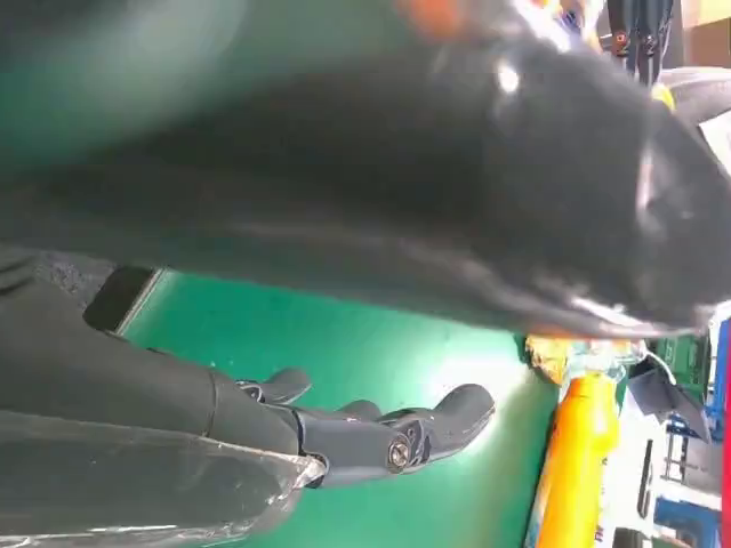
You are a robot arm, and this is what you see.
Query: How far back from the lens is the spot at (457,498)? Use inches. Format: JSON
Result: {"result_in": 15.5}
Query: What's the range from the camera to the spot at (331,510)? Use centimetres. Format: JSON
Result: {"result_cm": 27.3}
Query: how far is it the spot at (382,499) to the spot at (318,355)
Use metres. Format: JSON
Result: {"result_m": 0.116}
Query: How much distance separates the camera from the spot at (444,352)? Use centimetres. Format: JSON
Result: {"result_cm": 37.0}
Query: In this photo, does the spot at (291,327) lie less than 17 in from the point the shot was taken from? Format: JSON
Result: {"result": true}
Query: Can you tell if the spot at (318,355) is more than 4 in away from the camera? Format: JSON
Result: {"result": true}
